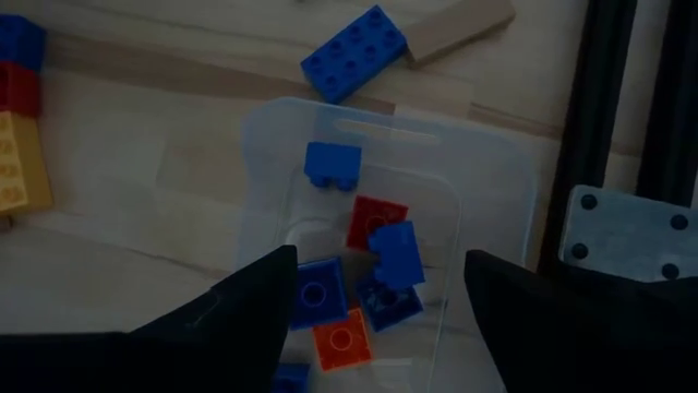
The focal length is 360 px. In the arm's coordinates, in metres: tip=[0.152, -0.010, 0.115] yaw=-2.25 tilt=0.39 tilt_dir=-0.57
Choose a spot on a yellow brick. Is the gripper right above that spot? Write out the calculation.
Yellow brick: at (25, 189)
Spot straight below the gripper: (378, 238)
Error right in the picture ≈ -0.228 m
Error up in the picture ≈ 0.027 m
Picture right, in the arm's axes = (cos(yaw), sin(yaw)) = (cos(-2.25), sin(-2.25)) = (-0.628, -0.778)
Picture up, in the arm's axes = (-sin(yaw), cos(yaw)) = (0.778, -0.628)
Move = error right × picture right + error up × picture up = -0.228 × (-0.628, -0.778) + 0.027 × (0.778, -0.628) = (0.164, 0.160) m
Goal = tip + move = (0.152, -0.010) + (0.164, 0.160) = (0.316, 0.150) m
Distance to move = √(0.164² + 0.160²) = 0.229 m
Lined up (within 0.02 m)? 0.229 ≥ 0.02, so no
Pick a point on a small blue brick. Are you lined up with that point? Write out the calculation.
Small blue brick: at (369, 44)
Spot straight below the gripper: (378, 238)
Error right in the picture ≈ -0.005 m
Error up in the picture ≈ 0.119 m
Picture right, in the arm's axes = (cos(yaw), sin(yaw)) = (cos(-2.25), sin(-2.25)) = (-0.628, -0.778)
Picture up, in the arm's axes = (-sin(yaw), cos(yaw)) = (0.778, -0.628)
Move = error right × picture right + error up × picture up = -0.005 × (-0.628, -0.778) + 0.119 × (0.778, -0.628) = (0.096, -0.071) m
Goal = tip + move = (0.152, -0.010) + (0.096, -0.071) = (0.248, -0.081) m
Distance to move = √(0.096² + (-0.071)²) = 0.119 m
Lined up (within 0.02 m)? 0.119 ≥ 0.02, so no
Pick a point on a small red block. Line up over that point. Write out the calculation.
Small red block: at (343, 347)
Spot straight below the gripper: (378, 238)
Error right in the picture ≈ -0.020 m
Error up in the picture ≈ -0.068 m
Picture right, in the arm's axes = (cos(yaw), sin(yaw)) = (cos(-2.25), sin(-2.25)) = (-0.628, -0.778)
Picture up, in the arm's axes = (-sin(yaw), cos(yaw)) = (0.778, -0.628)
Move = error right × picture right + error up × picture up = -0.020 × (-0.628, -0.778) + (-0.068) × (0.778, -0.628) = (-0.040, 0.058) m
Goal = tip + move = (0.152, -0.010) + (-0.040, 0.058) = (0.112, 0.048) m
Distance to move = √((-0.040)² + 0.058²) = 0.070 m
Lined up to begin with (within 0.02 m)? 0.070 ≥ 0.02, so no
